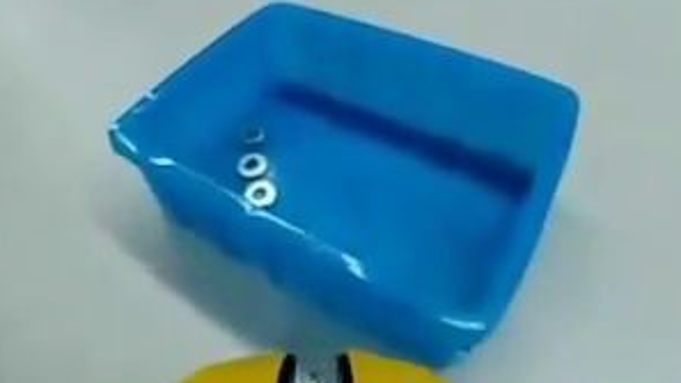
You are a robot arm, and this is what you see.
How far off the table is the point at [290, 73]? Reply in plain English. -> Its height is 0.6 inches.
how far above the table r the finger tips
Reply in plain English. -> The tips are 2.0 inches up.
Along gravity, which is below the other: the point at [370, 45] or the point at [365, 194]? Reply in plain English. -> The point at [365, 194] is lower.
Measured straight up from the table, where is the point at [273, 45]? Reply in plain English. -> Its height is 1.3 inches.
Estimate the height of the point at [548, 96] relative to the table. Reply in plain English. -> Its height is 2.0 inches.
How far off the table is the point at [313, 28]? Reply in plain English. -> It's 1.8 inches up.
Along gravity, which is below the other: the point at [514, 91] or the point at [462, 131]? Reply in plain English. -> The point at [462, 131] is lower.
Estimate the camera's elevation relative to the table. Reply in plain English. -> The camera is at 7.1 inches.
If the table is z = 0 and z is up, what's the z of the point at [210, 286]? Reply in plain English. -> It's 0.0 inches up.
